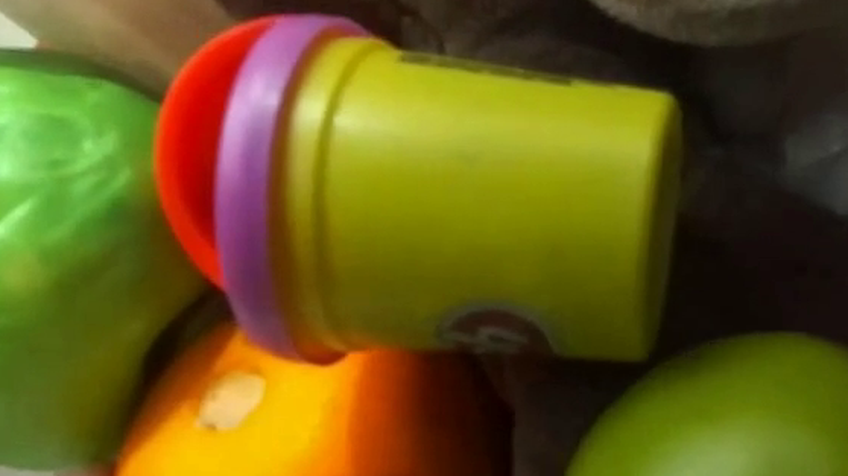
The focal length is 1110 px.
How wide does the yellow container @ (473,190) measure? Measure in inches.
Roughly 2 in
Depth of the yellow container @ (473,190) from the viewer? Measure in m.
Roughly 0.14 m
